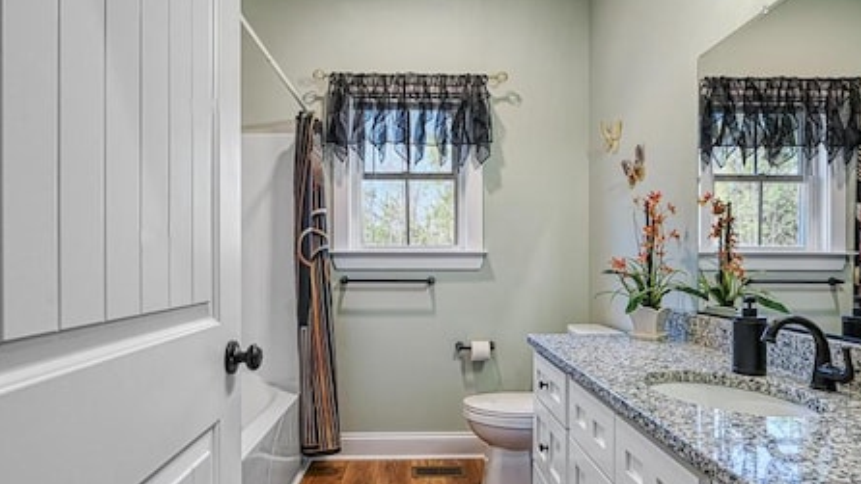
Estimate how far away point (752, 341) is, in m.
1.44
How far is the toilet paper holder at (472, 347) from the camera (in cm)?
306.8
